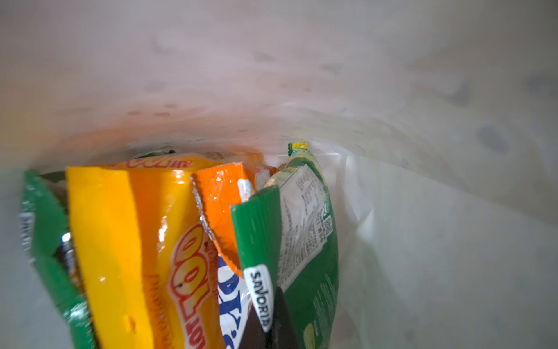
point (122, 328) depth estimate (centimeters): 11.5
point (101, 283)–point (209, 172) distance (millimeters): 88
